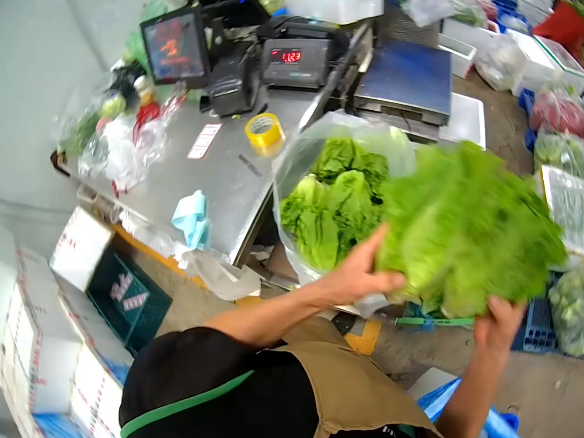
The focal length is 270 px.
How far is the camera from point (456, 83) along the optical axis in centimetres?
175.9

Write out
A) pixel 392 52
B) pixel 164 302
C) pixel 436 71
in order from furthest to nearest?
pixel 164 302, pixel 392 52, pixel 436 71

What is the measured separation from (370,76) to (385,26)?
0.576m

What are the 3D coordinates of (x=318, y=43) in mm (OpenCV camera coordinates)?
(70, -589, 768)

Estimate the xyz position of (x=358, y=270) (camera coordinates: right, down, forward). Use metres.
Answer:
(0.074, 0.059, 0.294)

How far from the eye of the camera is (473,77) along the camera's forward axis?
1.733 meters

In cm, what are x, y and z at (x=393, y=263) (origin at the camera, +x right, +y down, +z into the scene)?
(10.6, 4.8, 26.8)

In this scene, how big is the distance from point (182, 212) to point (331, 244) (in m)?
0.451

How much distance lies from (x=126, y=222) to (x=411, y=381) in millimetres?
1499

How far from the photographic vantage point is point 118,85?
3.978 ft

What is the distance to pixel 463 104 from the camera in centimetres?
132.9

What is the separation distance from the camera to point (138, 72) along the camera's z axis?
1.329 metres

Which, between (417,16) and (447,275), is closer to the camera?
(447,275)

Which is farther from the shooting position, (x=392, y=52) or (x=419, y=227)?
(x=392, y=52)

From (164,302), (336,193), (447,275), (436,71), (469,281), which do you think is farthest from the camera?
(164,302)

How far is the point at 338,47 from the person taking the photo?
89.0cm

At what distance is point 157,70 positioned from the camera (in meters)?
1.062

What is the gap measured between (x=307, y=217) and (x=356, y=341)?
91.3cm

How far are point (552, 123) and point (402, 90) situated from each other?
1.125 metres

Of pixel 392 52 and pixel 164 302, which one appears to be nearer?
pixel 392 52

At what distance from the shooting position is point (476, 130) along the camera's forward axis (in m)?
1.249

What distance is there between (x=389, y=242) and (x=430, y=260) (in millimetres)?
46

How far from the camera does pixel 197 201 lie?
758mm
